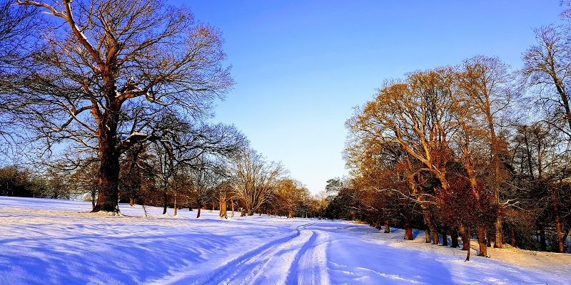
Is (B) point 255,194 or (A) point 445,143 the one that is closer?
(A) point 445,143

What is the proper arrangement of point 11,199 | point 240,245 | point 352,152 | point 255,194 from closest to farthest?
1. point 240,245
2. point 352,152
3. point 11,199
4. point 255,194

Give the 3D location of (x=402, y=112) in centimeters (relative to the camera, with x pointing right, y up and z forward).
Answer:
(843, 213, 2283)

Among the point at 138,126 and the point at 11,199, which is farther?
the point at 11,199

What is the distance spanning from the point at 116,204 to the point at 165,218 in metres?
4.16

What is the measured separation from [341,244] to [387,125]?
9690 mm

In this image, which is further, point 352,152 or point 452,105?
point 352,152

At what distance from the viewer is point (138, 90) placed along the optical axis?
15.5 m

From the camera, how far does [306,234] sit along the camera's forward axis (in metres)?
23.7

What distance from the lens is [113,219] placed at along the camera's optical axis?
43.8ft

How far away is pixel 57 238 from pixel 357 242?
1673 cm

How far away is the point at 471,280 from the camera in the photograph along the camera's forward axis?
9938mm

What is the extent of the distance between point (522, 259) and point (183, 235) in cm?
1835

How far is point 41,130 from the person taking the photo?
12.4 meters

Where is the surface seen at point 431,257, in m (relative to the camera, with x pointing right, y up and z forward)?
(7.18, -5.67, 15.64)

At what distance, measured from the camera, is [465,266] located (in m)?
13.4

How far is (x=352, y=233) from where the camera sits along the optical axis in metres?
33.9

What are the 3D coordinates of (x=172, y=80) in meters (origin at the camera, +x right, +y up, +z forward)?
(-5.36, 2.96, 15.06)

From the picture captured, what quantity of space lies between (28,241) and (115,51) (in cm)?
1068

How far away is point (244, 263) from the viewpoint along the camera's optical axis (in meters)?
9.14

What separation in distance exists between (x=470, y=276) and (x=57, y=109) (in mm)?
16893

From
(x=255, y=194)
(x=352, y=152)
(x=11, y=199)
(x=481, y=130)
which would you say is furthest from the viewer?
(x=255, y=194)

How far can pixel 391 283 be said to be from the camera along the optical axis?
26.5ft
